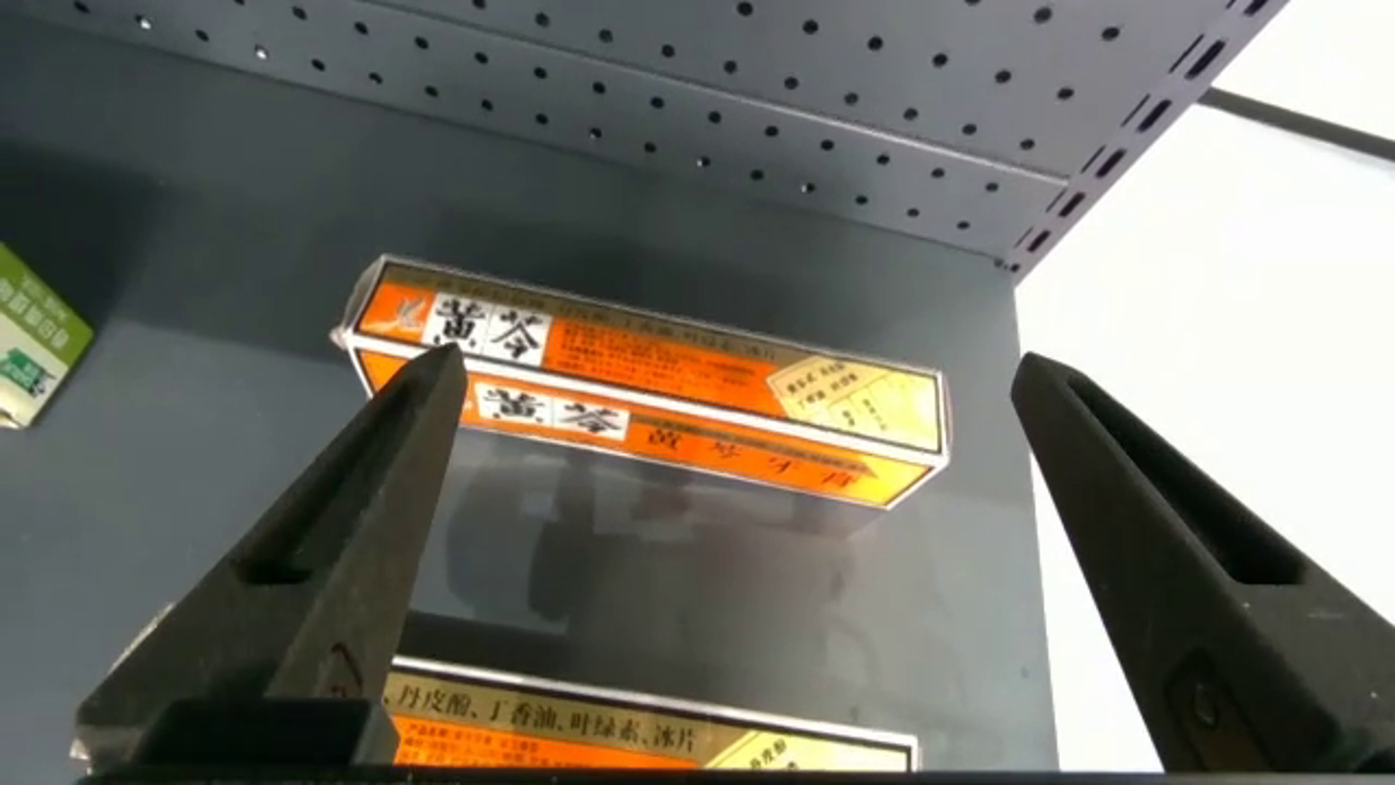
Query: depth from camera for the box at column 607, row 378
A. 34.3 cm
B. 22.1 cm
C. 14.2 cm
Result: B.
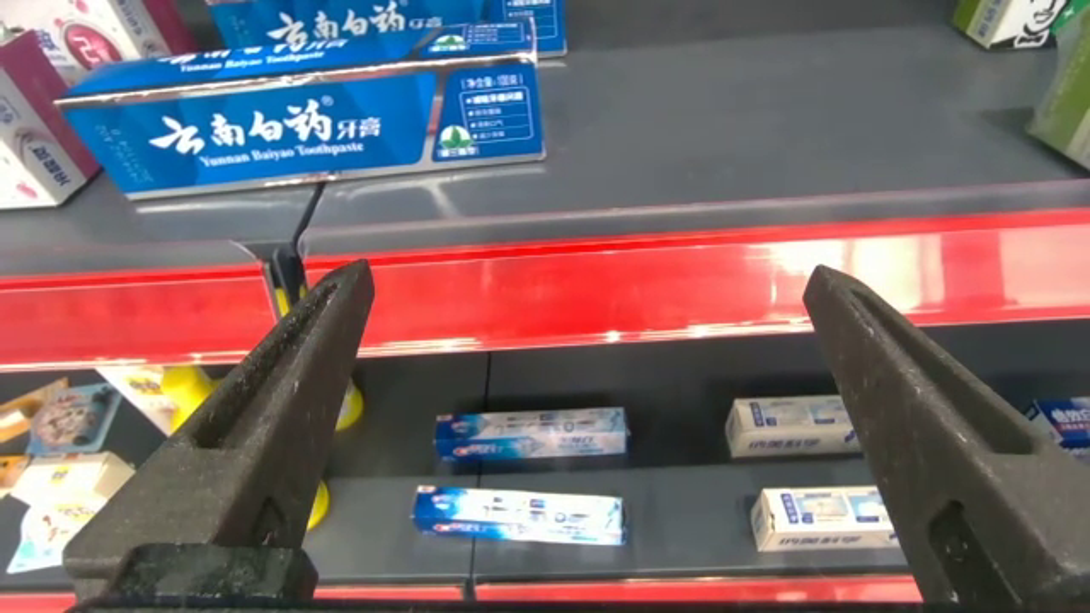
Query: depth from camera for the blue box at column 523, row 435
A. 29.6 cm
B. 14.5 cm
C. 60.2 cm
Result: C.
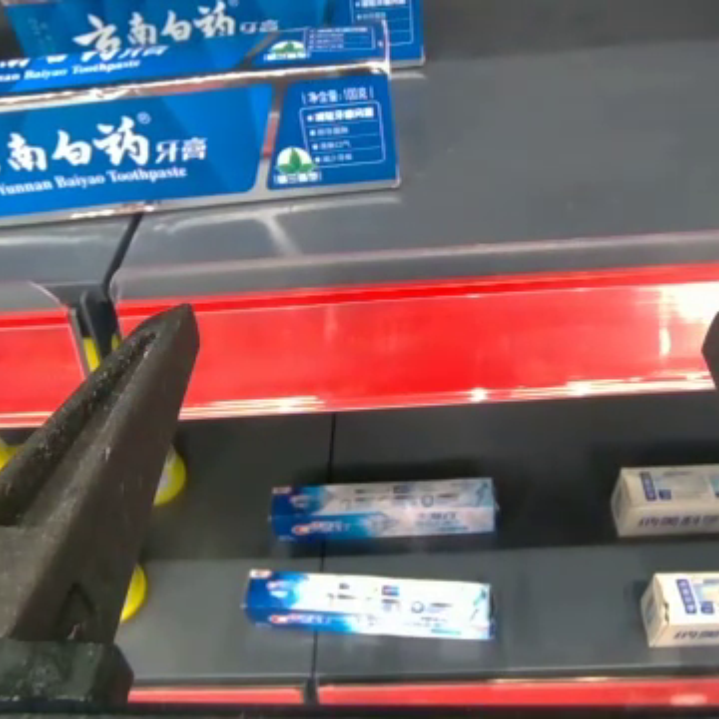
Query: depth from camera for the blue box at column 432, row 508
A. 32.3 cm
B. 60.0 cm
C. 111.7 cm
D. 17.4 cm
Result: B.
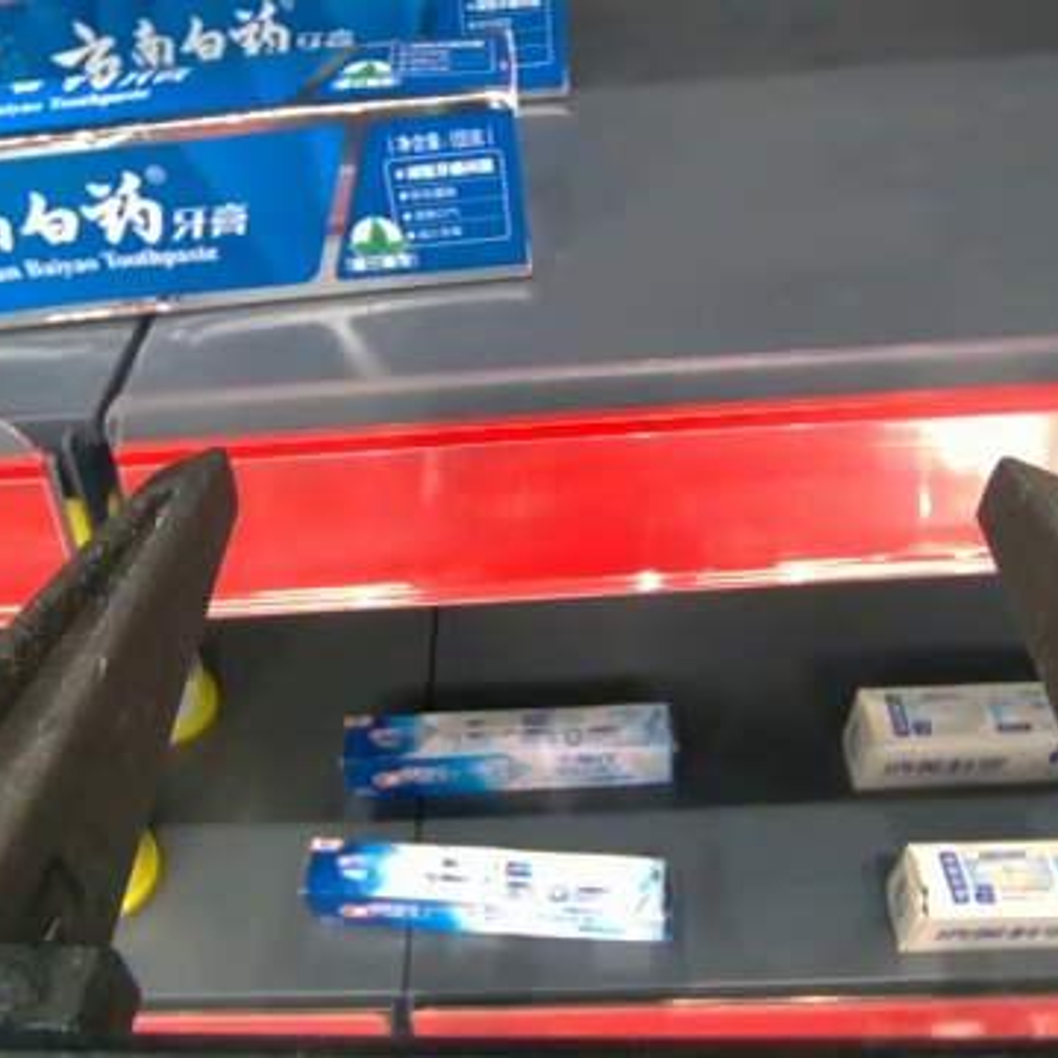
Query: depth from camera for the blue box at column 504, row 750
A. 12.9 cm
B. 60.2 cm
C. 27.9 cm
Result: B.
